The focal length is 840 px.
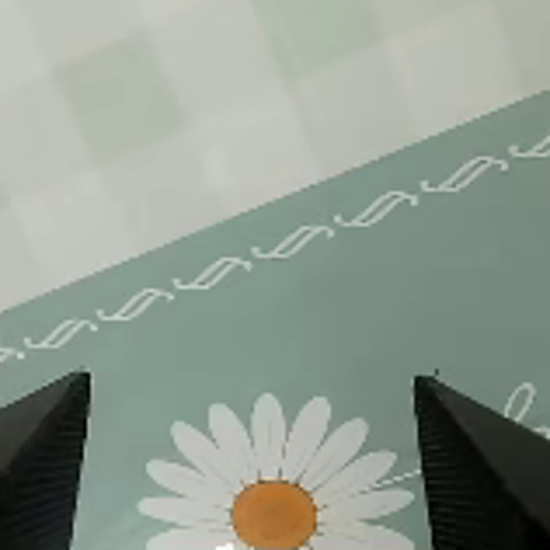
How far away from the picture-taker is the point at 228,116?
0.317m

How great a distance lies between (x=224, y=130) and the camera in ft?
1.045

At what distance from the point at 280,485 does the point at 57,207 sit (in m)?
0.150

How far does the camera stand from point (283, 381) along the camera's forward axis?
13.65 inches

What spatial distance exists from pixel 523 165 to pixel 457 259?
4.3 cm

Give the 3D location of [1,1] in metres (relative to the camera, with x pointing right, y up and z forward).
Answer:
(-0.101, 0.101, 0.308)

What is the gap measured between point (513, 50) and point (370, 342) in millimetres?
124

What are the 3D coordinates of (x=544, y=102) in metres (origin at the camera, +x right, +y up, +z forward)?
(0.100, 0.064, 0.310)

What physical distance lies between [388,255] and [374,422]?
72 mm

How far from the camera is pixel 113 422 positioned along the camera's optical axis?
1.169 ft

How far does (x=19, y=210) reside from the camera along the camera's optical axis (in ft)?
1.090

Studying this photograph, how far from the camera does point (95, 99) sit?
31.7 centimetres

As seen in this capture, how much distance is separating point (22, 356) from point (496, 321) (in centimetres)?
19.5

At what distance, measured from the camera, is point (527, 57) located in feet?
1.002

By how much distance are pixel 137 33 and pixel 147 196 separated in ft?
0.203

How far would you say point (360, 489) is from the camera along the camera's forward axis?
35.8 cm

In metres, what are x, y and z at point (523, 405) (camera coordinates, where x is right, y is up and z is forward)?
(0.102, -0.054, 0.344)

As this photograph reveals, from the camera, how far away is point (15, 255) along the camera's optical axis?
33.8 centimetres
